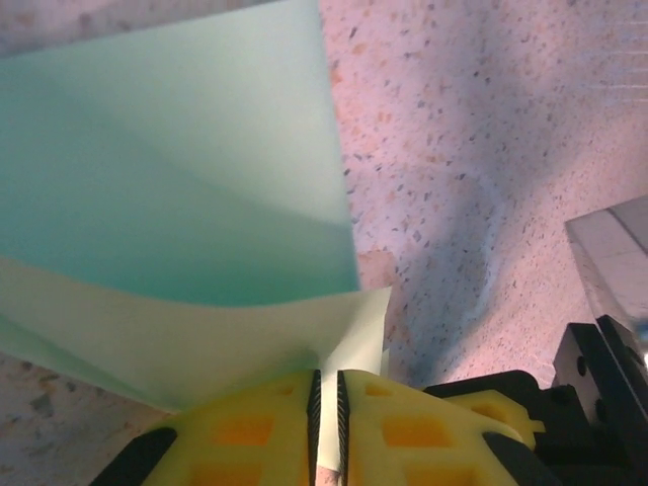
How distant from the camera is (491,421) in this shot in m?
0.066

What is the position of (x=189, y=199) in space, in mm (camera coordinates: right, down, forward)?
(-23, -7, 67)

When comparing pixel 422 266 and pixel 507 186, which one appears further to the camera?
pixel 507 186

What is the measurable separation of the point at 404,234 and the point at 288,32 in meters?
0.067

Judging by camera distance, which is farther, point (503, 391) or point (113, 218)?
point (503, 391)

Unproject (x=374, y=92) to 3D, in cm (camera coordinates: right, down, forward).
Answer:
(1.2, -3.5, 9.2)

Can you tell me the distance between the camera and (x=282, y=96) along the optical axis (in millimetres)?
75

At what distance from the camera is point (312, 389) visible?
79mm

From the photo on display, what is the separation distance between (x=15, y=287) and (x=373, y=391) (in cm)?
6.1

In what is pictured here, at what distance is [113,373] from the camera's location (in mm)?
66

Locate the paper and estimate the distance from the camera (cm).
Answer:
(171, 181), 6.4 cm

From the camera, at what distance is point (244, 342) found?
0.083 metres

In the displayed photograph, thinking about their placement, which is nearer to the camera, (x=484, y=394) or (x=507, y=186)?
(x=484, y=394)

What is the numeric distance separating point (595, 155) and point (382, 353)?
21.7 cm

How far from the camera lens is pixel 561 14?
0.496 feet

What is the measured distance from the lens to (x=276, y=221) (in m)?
0.082

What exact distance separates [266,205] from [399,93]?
0.153ft

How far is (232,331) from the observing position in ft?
0.262
